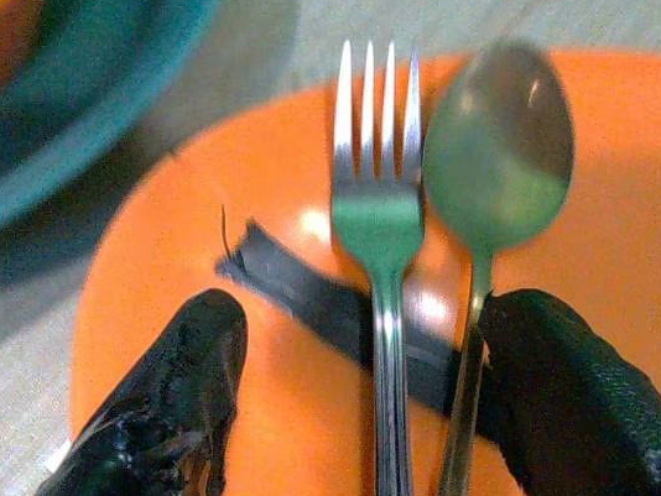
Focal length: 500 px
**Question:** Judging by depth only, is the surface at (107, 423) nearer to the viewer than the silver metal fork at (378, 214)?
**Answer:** yes

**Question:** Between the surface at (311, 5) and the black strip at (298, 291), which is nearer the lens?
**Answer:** the black strip at (298, 291)

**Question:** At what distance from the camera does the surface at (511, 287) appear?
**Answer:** 125 mm

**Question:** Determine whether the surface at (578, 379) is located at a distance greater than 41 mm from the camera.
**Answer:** yes

